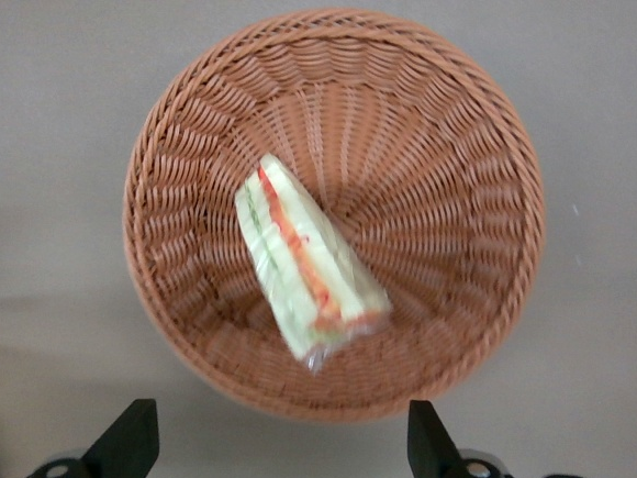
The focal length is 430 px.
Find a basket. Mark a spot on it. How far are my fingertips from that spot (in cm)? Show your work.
Where the fingertips would meet: at (286, 406), depth ≈ 16.3 cm
Basket: at (446, 177), depth ≈ 32.1 cm
Forward = object depth - fingertip depth = 32.1 - 16.3 = 15.8 cm
Right of the fingertips ≈ 10.9 cm
Down from the fingertips ≈ -12.2 cm
Total distance = √(forward² + right² + down²) = √(15.8² + 10.9² + (-12.2)²) = 22.7 cm
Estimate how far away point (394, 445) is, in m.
0.415
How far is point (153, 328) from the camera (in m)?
0.384
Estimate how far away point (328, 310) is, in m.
0.235
